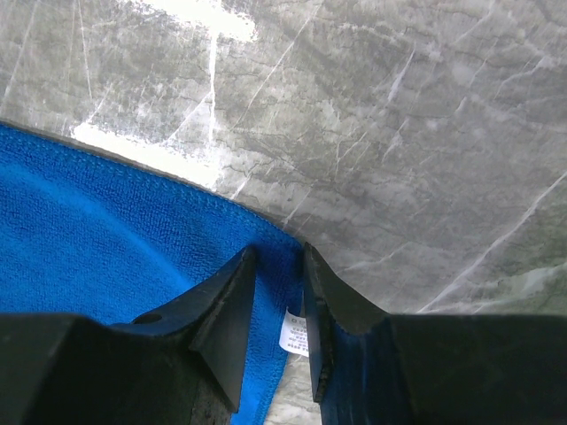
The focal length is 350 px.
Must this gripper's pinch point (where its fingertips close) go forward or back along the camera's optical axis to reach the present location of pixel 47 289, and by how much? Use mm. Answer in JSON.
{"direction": "forward", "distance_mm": 20}

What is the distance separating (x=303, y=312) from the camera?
162 millimetres

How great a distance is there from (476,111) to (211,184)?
0.102 metres

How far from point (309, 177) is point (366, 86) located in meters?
0.039

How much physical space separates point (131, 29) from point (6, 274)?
13.3cm

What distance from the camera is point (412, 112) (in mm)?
124

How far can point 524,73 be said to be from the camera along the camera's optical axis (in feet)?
0.386

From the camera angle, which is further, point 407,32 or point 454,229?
point 454,229

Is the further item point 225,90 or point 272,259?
point 272,259

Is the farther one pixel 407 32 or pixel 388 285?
pixel 388 285

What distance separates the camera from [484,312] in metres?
0.164

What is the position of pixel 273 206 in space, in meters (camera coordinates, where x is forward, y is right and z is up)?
(0.142, -0.007, 0.002)

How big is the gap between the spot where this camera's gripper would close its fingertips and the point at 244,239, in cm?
1.6

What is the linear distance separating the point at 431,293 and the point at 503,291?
3.2 cm

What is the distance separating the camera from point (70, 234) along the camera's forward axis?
0.154m

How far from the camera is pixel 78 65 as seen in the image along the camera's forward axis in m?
0.122

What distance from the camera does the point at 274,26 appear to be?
0.376 feet

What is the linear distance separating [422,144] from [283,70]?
57 mm

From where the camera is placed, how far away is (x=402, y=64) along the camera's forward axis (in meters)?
0.118

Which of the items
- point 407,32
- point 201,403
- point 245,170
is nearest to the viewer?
point 201,403

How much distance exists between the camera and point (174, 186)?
0.458 feet

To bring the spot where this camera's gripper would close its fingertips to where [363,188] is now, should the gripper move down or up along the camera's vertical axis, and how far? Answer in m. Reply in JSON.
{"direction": "up", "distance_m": 0.027}

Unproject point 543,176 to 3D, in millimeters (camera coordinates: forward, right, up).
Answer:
(132, 97, 13)

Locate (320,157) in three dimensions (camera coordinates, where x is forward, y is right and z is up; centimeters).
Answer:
(13.2, 1.1, 2.0)

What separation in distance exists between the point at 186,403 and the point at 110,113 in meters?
0.108

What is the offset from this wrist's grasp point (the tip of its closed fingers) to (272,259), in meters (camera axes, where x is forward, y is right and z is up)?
(0.001, -0.002, -0.003)

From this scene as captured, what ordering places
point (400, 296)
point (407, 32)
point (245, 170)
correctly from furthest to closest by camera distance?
point (400, 296), point (245, 170), point (407, 32)
